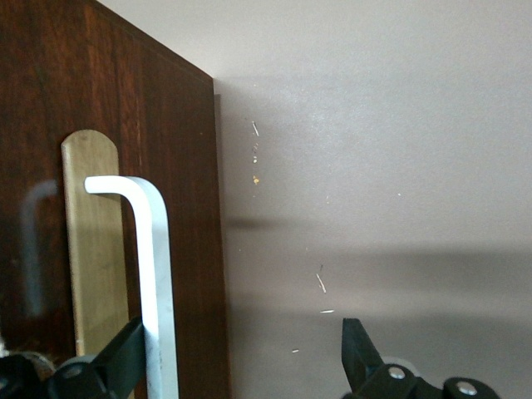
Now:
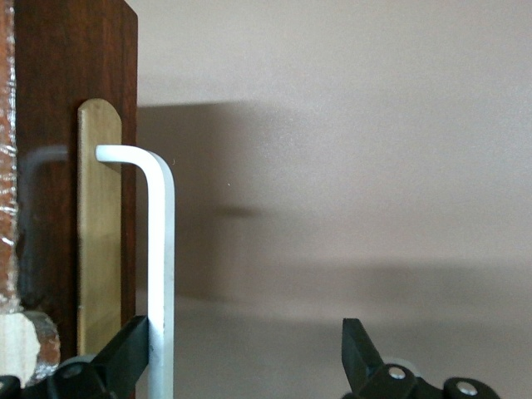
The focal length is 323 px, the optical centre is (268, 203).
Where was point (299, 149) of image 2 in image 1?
[495, 149]
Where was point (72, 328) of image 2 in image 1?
moved
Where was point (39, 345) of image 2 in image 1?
out of view
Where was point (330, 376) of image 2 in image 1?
out of view
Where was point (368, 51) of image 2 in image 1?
out of view
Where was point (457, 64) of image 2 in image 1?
out of view
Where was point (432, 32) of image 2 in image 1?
out of view
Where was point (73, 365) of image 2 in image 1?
on the gripper
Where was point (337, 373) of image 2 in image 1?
out of view
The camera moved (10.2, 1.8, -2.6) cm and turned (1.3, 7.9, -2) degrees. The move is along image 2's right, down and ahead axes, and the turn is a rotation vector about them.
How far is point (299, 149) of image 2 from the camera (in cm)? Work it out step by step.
Match in image 1: (495, 149)
Lens distortion: small
Corrected for the turn = (495, 149) rotated by (-1.3, -7.9, 2) degrees = (435, 167)
Disparity in x = 435 - 299 = 136 px
Pixels from centre = 435 - 268 = 167 px
Depth = (focal length * move right - pixels from centre * move ahead) / disparity = (323 * 10.2 - 167 * (-2.6)) / 136 = (3294.6 - (-434.2)) / 136 = 3728.8 / 136 = 27.4 cm
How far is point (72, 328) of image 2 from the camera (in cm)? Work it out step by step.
Match in image 1: it moved, so can't triangulate
Depth: about 13.9 cm
